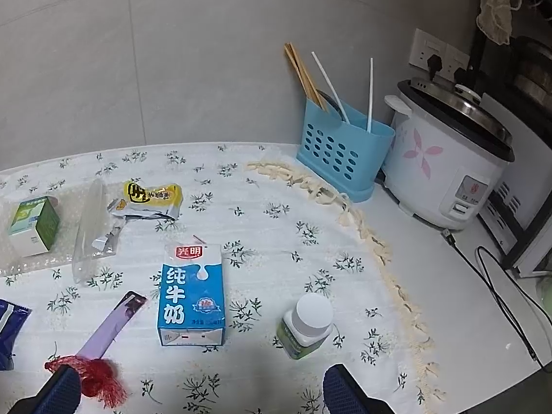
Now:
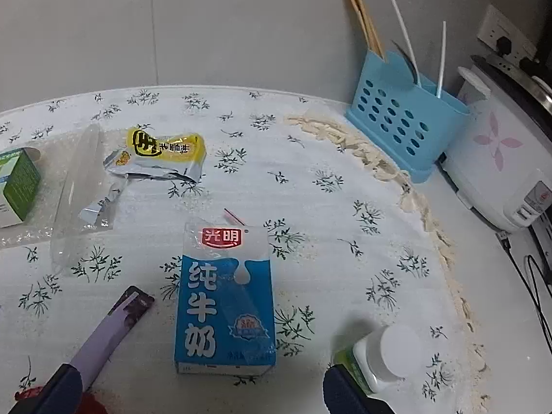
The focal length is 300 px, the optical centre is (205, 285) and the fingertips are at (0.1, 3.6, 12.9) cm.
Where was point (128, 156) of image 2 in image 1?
[125, 202]
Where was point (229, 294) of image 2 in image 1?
[194, 286]
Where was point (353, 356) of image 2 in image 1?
[284, 323]
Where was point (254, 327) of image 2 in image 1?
[210, 305]
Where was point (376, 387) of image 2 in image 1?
[303, 341]
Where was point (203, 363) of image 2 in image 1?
[177, 329]
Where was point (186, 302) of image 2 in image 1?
[165, 292]
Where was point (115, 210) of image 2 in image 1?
[117, 242]
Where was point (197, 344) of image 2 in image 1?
[172, 316]
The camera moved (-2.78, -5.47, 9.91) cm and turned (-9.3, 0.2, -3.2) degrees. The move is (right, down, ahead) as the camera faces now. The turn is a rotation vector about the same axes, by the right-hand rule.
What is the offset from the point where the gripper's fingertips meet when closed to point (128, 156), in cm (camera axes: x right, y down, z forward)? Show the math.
In image 1: (125, 202)
Lens distortion: too large to triangulate
Depth: about 30.1 cm
Right of the camera: about -8.5 cm
Down from the camera: about -14.3 cm
From the fingertips = (right, down, depth) - fingertips = (-8.5, -14.3, 30.1) - (0.1, 3.6, 12.9) = (-8.6, -17.9, 17.2) cm
Between the fingers? no
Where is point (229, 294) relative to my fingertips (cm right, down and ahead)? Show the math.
In image 1: (194, 286)
Lens distortion: small
With the camera's turn undone = (194, 286) rotated by (9.3, -0.2, 3.2) degrees = (194, 236)
Disparity in y = 236 - 294 = -58 px
Pixels from centre = 236 - 285 = -49 px
Depth = (focal length * move down - pixels from centre * move ahead) / disparity = (300 * (-5.47) - (-49) * 9.91) / (-58) = (-1641 - (-485.59)) / (-58) = -1155.41 / (-58) = 19.9 cm
Right of the camera = (x - centre x) * depth / focal length = (229 - 205) * 19.9 / 300 = 1.6 cm
Down from the camera = (y - centre y) * depth / focal length = (294 - 285) * 19.9 / 300 = 0.6 cm
From the fingertips = (right, down, depth) - fingertips = (1.6, 0.6, 19.9) - (0.1, 3.6, 12.9) = (1.5, -3.0, 7.0) cm
Between the fingers? no
